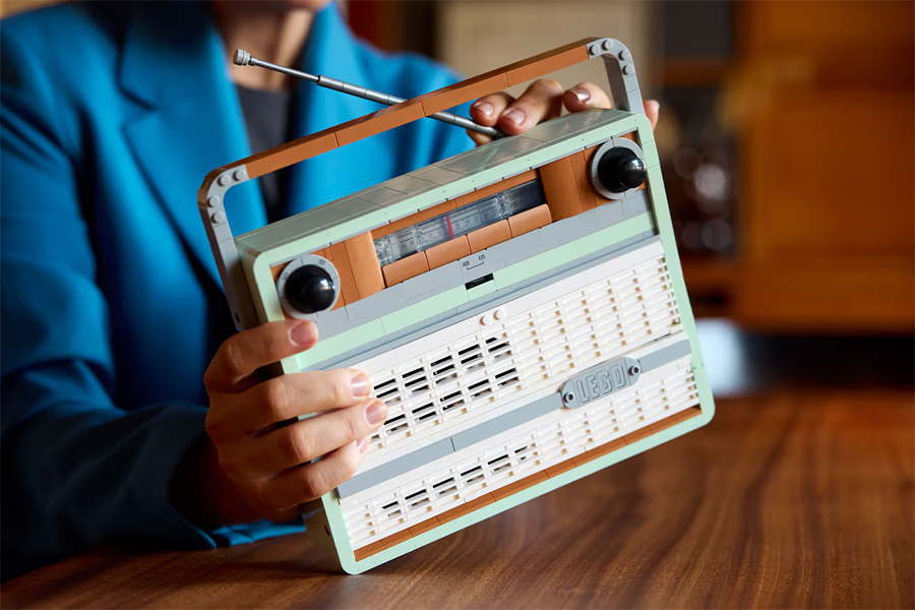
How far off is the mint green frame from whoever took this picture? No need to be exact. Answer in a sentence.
Relative to the camera, the mint green frame sits at a depth of 0.66m.
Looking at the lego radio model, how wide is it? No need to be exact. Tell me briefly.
The estimated width of the lego radio model is 0.26m.
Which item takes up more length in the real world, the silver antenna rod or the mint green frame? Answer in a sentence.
Between the silver antenna rod and the mint green frame, the physically larger object is the mint green frame.
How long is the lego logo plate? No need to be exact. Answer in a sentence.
The physical length of the lego logo plate comes to roughly 0.04m.
